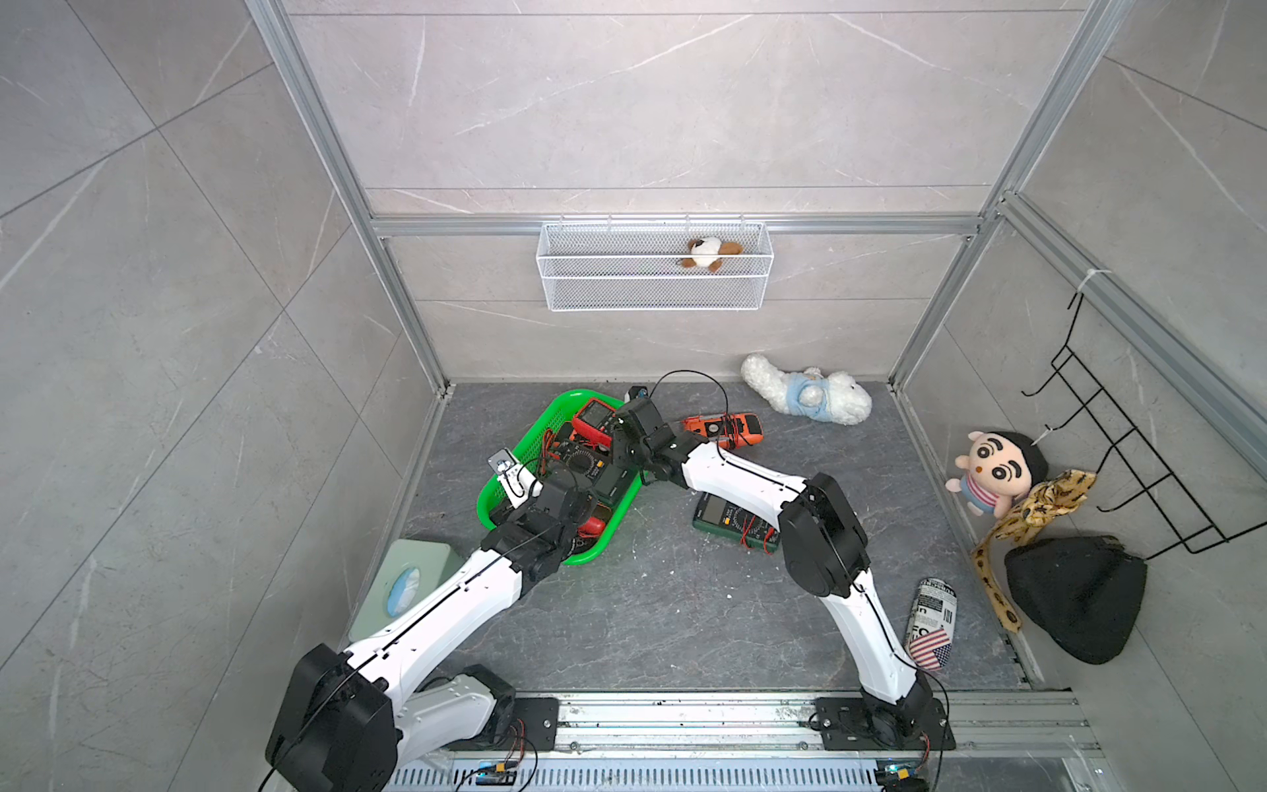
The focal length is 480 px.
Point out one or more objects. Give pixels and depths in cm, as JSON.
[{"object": "green plastic basket", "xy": [574, 449], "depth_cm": 99.0}, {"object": "green multimeter grey screen", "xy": [598, 472], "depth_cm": 95.7}, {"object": "orange multimeter back side", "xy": [732, 430], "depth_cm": 106.8}, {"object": "red multimeter with leads", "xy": [594, 420], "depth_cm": 101.2}, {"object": "pale green plastic bin", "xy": [411, 569], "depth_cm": 83.3}, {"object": "white plush dog blue shirt", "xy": [789, 393], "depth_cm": 109.7}]
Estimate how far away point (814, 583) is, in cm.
58.4
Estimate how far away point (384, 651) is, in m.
0.438
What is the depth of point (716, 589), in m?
0.890
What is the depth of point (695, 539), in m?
0.954
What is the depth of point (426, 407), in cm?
124.2
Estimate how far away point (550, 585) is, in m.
0.897
